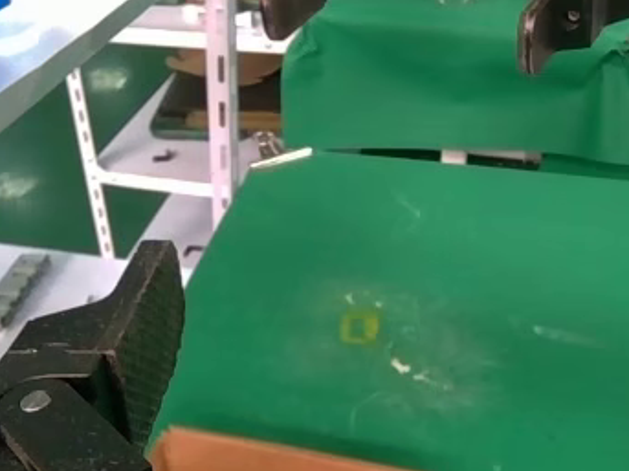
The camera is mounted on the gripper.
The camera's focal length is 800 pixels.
Which is the far one, pixel 431,11 or pixel 606,0?
Pixel 431,11
At what distance from the camera does pixel 441,41 appear? Round it. Spell it out.
One hundred twenty-eight centimetres
Can you tell me whether pixel 307,416 or pixel 541,116 is closer to the camera?
Pixel 307,416
What's the spatial distance between pixel 307,416 and pixel 543,339? Round it. Spell it out.
Twenty-one centimetres
Judge whether pixel 543,339 lies more than 29 centimetres away from the camera. Answer yes or no.
Yes
Depth estimate for pixel 360,446, please. Round it. Spell it out.
Fifty-seven centimetres
I'd like to know the distance between pixel 360,446 and pixel 431,11. Round it. Spell it out.
Ninety-three centimetres
Length of the straight line joining pixel 441,41 and pixel 541,116? Round it. Spell it out.
Twenty-two centimetres
